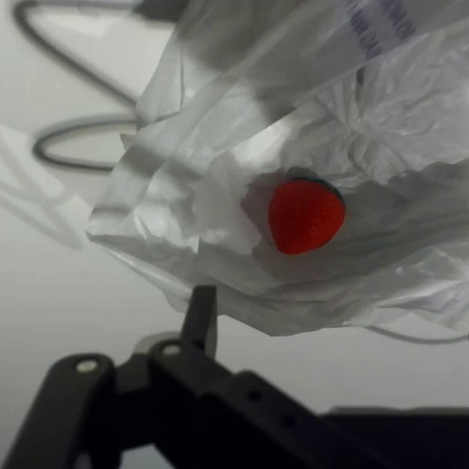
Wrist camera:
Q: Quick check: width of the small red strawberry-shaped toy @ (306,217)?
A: Approximately 0.045m.
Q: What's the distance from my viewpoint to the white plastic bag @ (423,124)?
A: Approximately 0.265m.
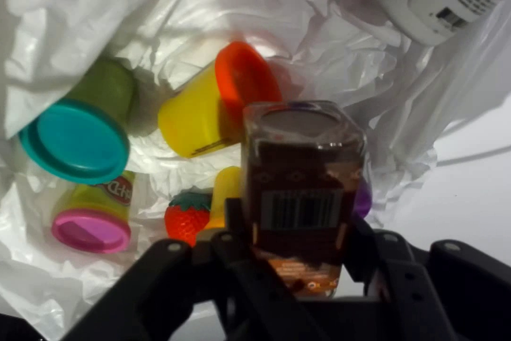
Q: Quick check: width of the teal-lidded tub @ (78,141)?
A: Approximately 0.041m.
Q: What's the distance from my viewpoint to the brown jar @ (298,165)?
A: Approximately 0.119m.
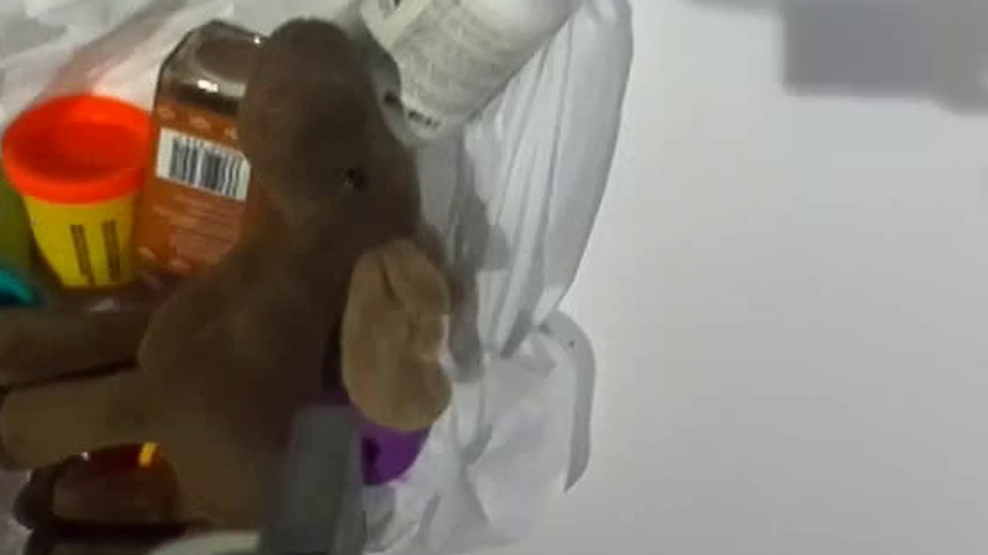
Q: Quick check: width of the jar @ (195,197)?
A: Approximately 0.031m.
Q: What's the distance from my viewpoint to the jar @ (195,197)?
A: Approximately 0.425m.
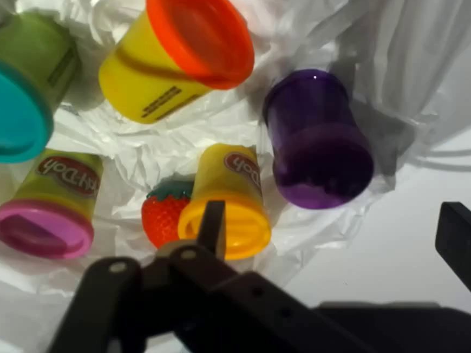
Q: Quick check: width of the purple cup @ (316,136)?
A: Approximately 0.040m.
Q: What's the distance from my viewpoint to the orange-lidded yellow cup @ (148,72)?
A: Approximately 0.154m.
